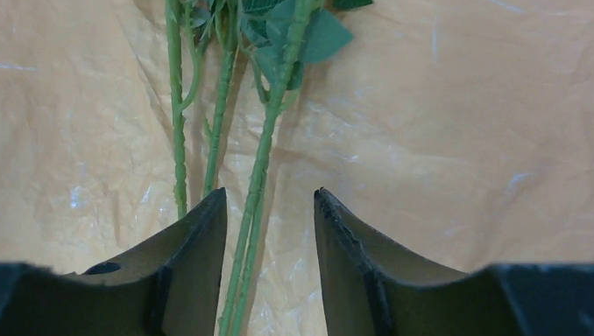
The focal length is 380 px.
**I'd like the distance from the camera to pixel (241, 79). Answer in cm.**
21.2 centimetres

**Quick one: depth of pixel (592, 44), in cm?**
20.9 centimetres

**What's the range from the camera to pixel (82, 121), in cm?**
21.0 centimetres

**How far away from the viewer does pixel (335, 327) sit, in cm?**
9.9 centimetres

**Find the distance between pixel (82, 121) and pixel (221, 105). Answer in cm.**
8.3 centimetres

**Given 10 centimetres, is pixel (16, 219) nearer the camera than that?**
no

